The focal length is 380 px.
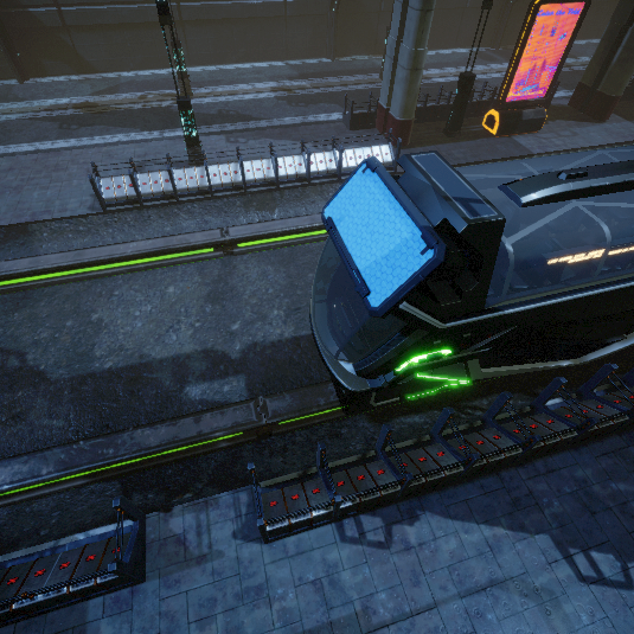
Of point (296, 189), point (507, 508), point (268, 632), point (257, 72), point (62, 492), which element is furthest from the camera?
point (257, 72)

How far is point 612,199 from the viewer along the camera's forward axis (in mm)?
8535

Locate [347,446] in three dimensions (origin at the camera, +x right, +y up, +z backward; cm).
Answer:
(67, -281, -840)

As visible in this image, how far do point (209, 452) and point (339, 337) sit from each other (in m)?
4.09

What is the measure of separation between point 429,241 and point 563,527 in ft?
19.5

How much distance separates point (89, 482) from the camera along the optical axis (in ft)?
26.4

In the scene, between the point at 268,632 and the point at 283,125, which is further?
the point at 283,125

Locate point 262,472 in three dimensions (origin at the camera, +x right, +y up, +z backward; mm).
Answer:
(-1128, -3189, -7935)

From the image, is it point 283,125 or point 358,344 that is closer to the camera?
point 358,344

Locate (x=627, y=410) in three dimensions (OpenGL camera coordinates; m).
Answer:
(5.71, -1.71, -7.11)

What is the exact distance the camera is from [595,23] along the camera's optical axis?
90.2ft

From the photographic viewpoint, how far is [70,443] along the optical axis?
7.98 meters

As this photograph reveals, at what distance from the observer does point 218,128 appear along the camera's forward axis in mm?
17035

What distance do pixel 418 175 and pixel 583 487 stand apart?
6.61m

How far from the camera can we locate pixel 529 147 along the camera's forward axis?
16.4 meters

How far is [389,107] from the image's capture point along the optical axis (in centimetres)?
1589

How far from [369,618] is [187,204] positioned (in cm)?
1255

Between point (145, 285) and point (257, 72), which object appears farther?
point (257, 72)

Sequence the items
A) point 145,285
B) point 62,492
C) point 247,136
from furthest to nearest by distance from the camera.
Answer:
point 247,136, point 145,285, point 62,492

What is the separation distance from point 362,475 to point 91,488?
5.71 metres

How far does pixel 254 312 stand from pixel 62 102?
16940mm

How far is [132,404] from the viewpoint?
9.37 metres

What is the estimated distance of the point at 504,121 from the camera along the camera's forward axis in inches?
648
